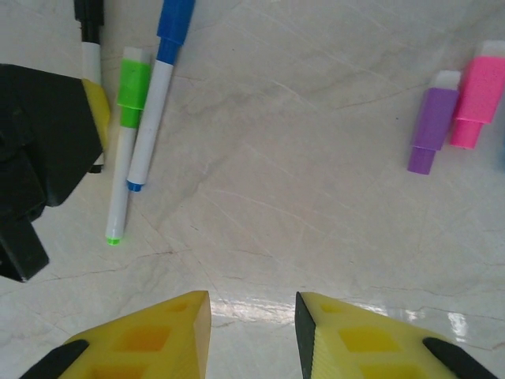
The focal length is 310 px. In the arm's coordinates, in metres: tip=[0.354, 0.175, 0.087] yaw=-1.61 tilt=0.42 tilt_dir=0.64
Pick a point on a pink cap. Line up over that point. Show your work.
Pink cap: pixel (478, 99)
Spot straight below the gripper: (291, 239)
Offset right in the image ≈ 0.075 m
Offset up in the image ≈ 0.066 m
Image right, in the arm's axes = (cos(yaw), sin(yaw)) = (cos(-1.61), sin(-1.61)) = (-0.039, -0.999)
Image up, in the arm's axes = (-sin(yaw), cos(yaw)) = (0.999, -0.039)
Move = offset right × image right + offset up × image up = 0.075 × (-0.039, -0.999) + 0.066 × (0.999, -0.039) = (0.063, -0.077) m
Target = tip + move = (0.354, 0.175) + (0.063, -0.077) = (0.417, 0.098) m
Length of the move = √(0.063² + (-0.077)²) = 0.099 m
Lined up before the move (within 0.02 m)? 0.099 ≥ 0.02, so no
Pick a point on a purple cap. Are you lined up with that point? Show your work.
Purple cap: pixel (431, 130)
Spot straight below the gripper: (291, 239)
Offset right in the image ≈ 0.059 m
Offset up in the image ≈ 0.054 m
Image right, in the arm's axes = (cos(yaw), sin(yaw)) = (cos(-1.61), sin(-1.61)) = (-0.039, -0.999)
Image up, in the arm's axes = (-sin(yaw), cos(yaw)) = (0.999, -0.039)
Move = offset right × image right + offset up × image up = 0.059 × (-0.039, -0.999) + 0.054 × (0.999, -0.039) = (0.052, -0.061) m
Target = tip + move = (0.354, 0.175) + (0.052, -0.061) = (0.406, 0.114) m
Length of the move = √(0.052² + (-0.061)²) = 0.080 m
Lined up (within 0.02 m)? 0.080 ≥ 0.02, so no
